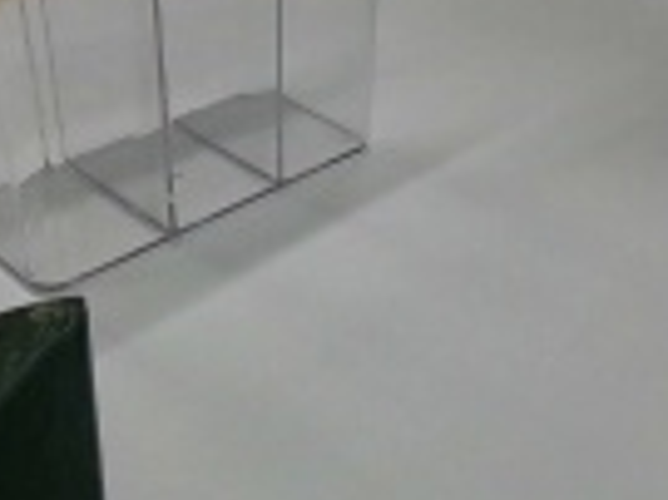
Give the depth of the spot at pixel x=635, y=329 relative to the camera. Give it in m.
0.296 m
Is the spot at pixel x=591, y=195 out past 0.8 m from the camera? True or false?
False
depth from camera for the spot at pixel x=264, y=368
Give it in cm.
27.9 cm
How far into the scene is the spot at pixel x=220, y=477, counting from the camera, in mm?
247 mm
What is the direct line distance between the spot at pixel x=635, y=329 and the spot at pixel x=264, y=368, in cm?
10.4 cm
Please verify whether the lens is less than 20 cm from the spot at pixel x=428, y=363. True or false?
False
